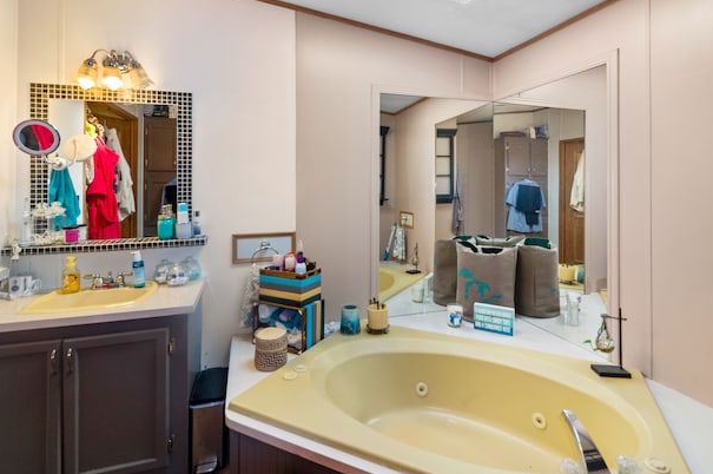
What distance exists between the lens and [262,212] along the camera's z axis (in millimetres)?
2076

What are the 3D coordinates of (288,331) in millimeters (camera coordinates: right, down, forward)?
(-347, 483, 1840)

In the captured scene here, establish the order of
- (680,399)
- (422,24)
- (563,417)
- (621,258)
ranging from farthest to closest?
(422,24) > (621,258) > (680,399) > (563,417)

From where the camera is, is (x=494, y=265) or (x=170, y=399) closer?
(x=170, y=399)

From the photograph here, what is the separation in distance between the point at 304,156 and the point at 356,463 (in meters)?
1.63

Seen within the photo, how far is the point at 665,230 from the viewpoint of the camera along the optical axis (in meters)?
1.49

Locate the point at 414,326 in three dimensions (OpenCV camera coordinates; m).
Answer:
(0.35, 0.54, 2.18)

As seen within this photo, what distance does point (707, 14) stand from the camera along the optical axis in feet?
4.41

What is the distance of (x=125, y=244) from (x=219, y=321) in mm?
627

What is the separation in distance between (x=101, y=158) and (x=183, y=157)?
0.39m

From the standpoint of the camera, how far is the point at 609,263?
5.70ft

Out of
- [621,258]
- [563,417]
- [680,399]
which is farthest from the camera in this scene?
[621,258]

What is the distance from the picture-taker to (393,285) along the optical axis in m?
2.43

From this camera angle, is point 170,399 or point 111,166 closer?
point 170,399

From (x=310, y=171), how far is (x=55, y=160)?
1256 millimetres

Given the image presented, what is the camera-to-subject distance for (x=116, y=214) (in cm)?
189

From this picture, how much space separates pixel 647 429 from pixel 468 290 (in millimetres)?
1134

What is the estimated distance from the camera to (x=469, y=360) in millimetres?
1826

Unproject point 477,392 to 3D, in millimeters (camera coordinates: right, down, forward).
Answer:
(614, 782, 1811)

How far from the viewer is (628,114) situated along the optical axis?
1.62 m

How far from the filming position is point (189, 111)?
1.94 m

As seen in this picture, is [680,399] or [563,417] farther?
[680,399]

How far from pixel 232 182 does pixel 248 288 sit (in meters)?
0.60
